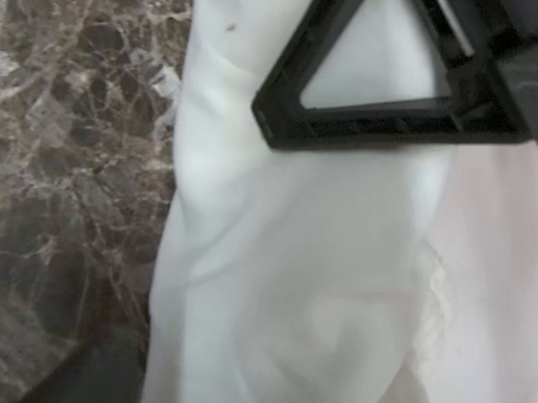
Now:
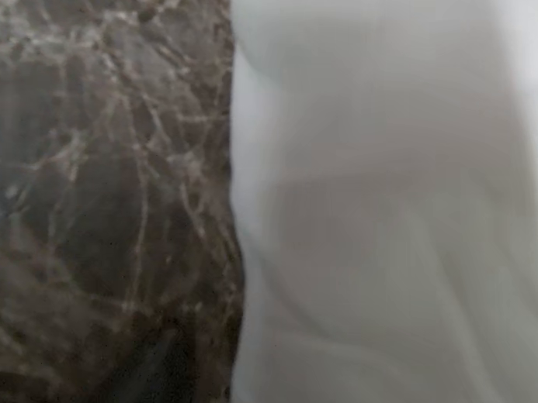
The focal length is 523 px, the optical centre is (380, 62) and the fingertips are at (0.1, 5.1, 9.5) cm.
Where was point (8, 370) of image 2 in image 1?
out of view
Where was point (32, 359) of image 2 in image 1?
[11, 374]
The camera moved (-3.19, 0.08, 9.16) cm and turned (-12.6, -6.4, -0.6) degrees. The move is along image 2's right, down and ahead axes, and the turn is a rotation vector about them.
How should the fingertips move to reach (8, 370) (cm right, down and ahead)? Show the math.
Same point in image 1: out of view, so can't triangulate
Depth by eye ≈ 8.8 cm
Right of the camera ≈ -6.3 cm
Down from the camera ≈ 4.9 cm
From the fingertips = (right, down, depth) - fingertips = (-6.3, 4.9, 8.8) - (0.1, 5.1, 9.5) = (-6.4, -0.2, -0.7) cm
Between the fingers? no
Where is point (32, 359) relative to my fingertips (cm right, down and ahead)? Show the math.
Same point in image 1: (11, 374)
Lens distortion: small, but non-square pixels can throw off triangulation
Depth by eye ≈ 8.9 cm
Right of the camera ≈ -6.0 cm
Down from the camera ≈ 4.8 cm
From the fingertips = (right, down, depth) - fingertips = (-6.0, 4.8, 8.9) - (0.1, 5.1, 9.5) = (-6.1, -0.3, -0.6) cm
Between the fingers? no
